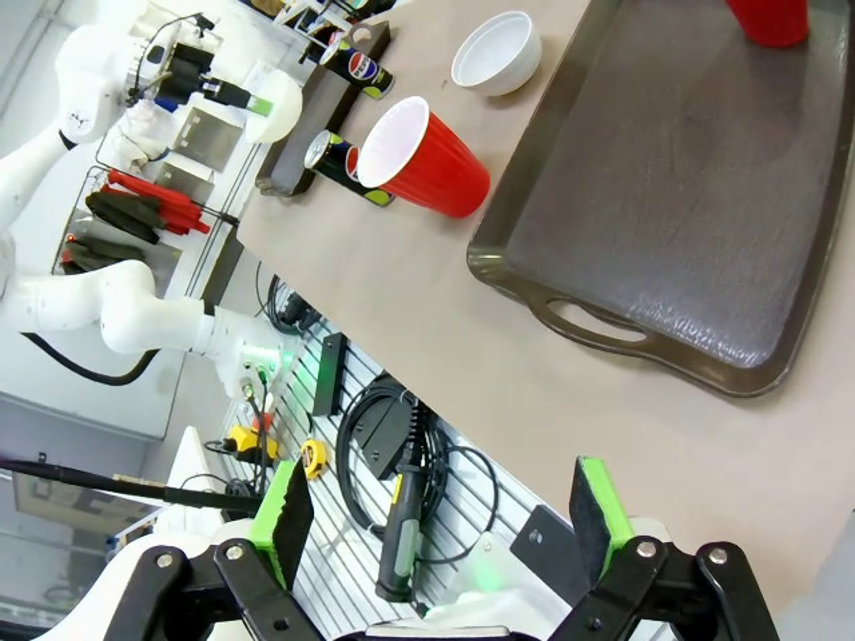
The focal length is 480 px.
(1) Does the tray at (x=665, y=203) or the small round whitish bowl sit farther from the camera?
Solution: The small round whitish bowl
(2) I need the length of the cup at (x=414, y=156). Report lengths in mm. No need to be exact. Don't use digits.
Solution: One hundred twenty-eight millimetres
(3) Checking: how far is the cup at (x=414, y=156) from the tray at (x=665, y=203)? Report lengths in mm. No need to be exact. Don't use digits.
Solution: Two hundred nine millimetres
